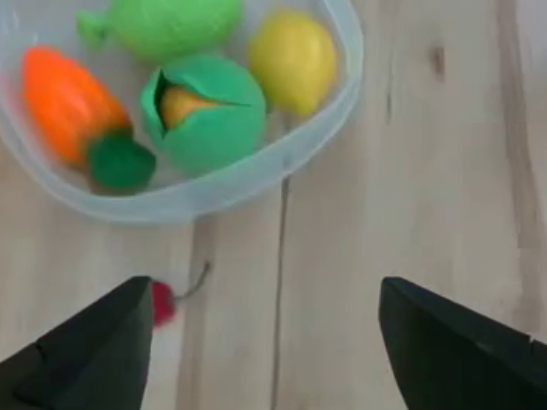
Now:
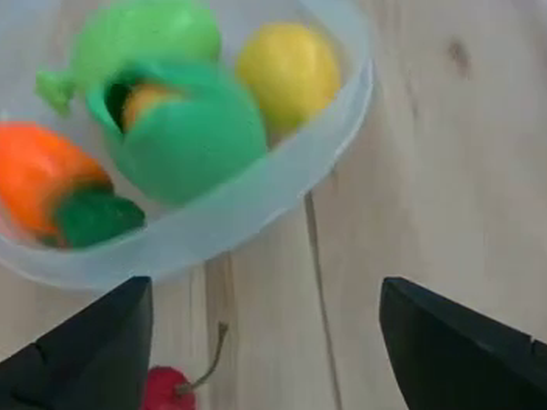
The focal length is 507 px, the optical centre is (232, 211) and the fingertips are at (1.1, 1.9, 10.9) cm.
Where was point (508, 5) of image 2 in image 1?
[491, 20]
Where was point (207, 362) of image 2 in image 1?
[188, 284]
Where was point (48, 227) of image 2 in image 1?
[80, 161]
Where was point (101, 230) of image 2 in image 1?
[124, 176]
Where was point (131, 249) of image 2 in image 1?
[148, 201]
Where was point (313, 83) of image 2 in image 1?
[313, 77]
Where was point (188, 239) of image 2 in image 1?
[191, 200]
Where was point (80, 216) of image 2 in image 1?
[107, 160]
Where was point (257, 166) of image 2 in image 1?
[255, 155]
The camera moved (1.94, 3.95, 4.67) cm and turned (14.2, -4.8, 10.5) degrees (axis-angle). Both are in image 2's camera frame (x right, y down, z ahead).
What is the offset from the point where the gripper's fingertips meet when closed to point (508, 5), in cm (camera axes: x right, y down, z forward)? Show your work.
Match in image 1: (491, 20)
Lens distortion: small
Without the rotation = (491, 20) rotated by (-14.2, 4.8, -10.5) degrees = (498, 103)
Shift in y = 103 - 5 = 98 px
Pixels from centre = 103 - 211 = -108 px
Depth = (focal length × move down - pixels from centre × move ahead) / shift = (507 × 3.95 - (-108) × 4.67) / 98 = (2002.65 - (-504.36)) / 98 = 2507.01 / 98 = 25.6 cm
Right of the camera ≈ 14.2 cm
Down from the camera ≈ -10.5 cm
Offset = (right, down, depth) - fingertips = (14.2, -10.5, 25.6) - (1.1, 1.9, 10.9) = (13.1, -12.4, 14.7) cm
Would closing now pinch that exact spot? no
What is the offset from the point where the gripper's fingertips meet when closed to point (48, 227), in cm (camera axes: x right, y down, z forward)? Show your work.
Match in image 1: (80, 161)
Lens distortion: small
Without the rotation = (80, 161) rotated by (-14.2, 4.8, -10.5) degrees = (129, 311)
Shift in y = 311 - 227 = 84 px
Pixels from centre = 311 - 211 = 100 px
Depth = (focal length × move down - pixels from centre × move ahead) / shift = (507 × 3.95 - 100 × 4.67) / 84 = (2002.65 - 467) / 84 = 1535.65 / 84 = 18.3 cm
Right of the camera = (x - centre x) × depth / focal length = (48 - 232) × 18.3 / 507 = -6.6 cm
Down from the camera = (y - centre y) × depth / focal length = (227 - 211) × 18.3 / 507 = 0.6 cm
Offset = (right, down, depth) - fingertips = (-6.6, 0.6, 18.3) - (1.1, 1.9, 10.9) = (-7.7, -1.3, 7.4) cm
Would closing now pinch that exact spot? no
